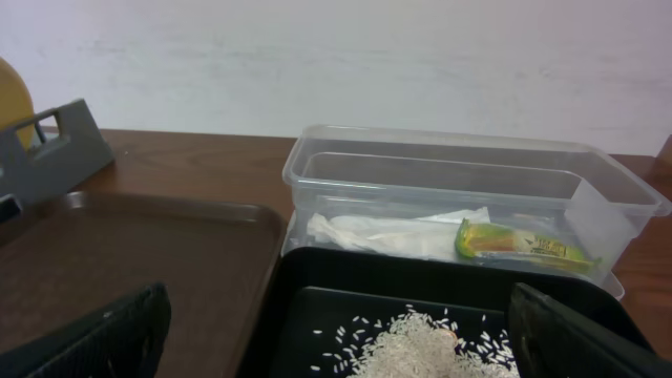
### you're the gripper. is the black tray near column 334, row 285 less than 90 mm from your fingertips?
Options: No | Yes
No

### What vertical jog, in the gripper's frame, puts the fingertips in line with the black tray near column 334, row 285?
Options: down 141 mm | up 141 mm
down 141 mm

